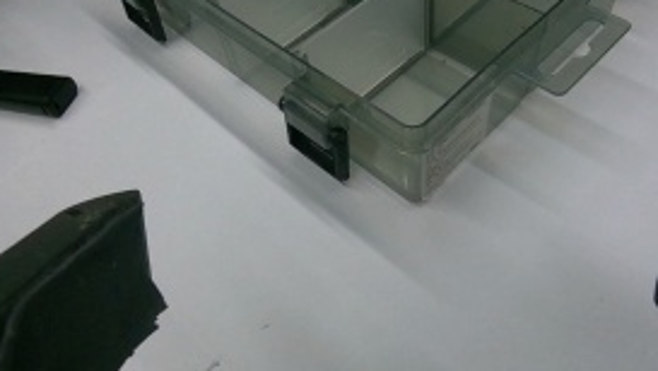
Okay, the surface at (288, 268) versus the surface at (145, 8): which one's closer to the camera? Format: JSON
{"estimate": "surface at (288, 268)"}
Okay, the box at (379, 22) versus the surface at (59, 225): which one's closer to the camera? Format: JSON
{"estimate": "surface at (59, 225)"}
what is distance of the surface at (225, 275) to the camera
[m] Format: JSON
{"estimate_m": 0.171}
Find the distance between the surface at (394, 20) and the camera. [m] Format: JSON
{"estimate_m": 0.187}
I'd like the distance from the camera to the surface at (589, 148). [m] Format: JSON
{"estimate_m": 0.178}
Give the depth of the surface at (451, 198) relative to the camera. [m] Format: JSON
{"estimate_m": 0.175}
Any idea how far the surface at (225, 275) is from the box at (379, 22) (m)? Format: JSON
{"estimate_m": 0.101}
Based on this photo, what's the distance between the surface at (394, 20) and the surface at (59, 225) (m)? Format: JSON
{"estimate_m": 0.143}
